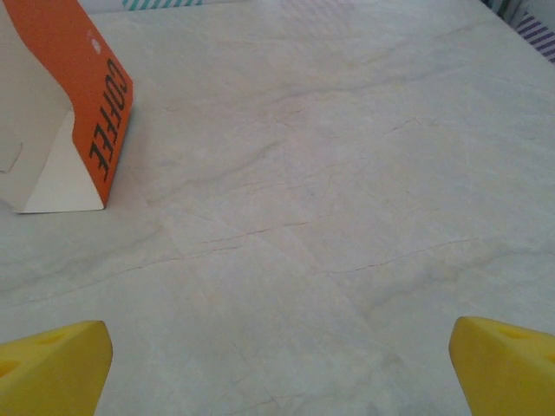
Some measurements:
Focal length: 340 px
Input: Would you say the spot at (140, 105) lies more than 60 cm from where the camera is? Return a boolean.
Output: false
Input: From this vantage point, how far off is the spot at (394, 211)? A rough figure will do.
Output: 20 cm from the camera.
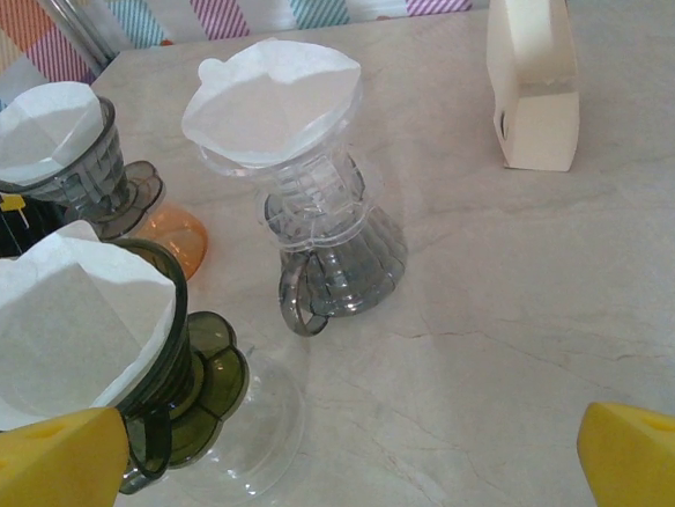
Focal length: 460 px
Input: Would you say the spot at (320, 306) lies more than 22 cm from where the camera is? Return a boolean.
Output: true
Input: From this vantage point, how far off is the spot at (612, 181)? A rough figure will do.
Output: 38 cm from the camera.
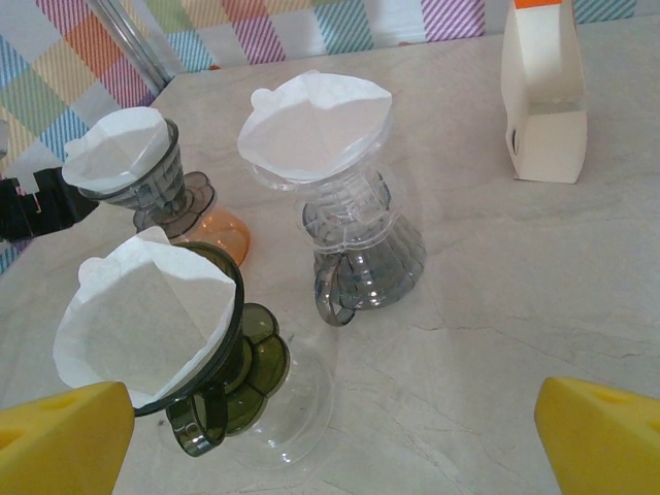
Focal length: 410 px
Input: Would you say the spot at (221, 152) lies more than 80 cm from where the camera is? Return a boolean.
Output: false
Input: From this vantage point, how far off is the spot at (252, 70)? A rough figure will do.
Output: 76 cm from the camera.
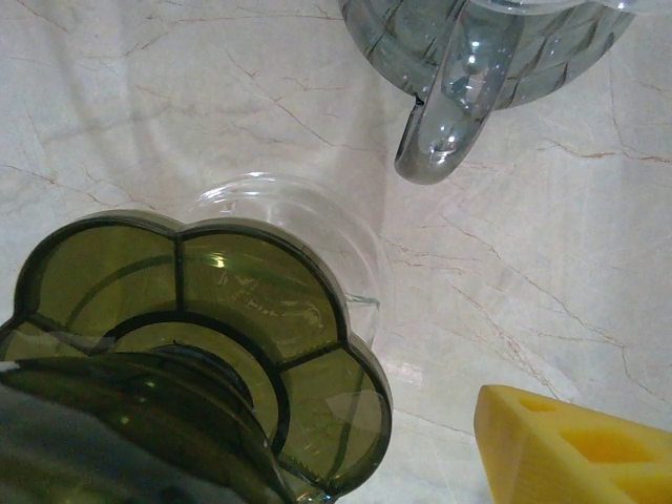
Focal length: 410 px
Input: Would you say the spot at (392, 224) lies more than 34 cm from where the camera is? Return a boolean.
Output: false
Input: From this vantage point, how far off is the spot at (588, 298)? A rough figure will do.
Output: 19 cm from the camera.
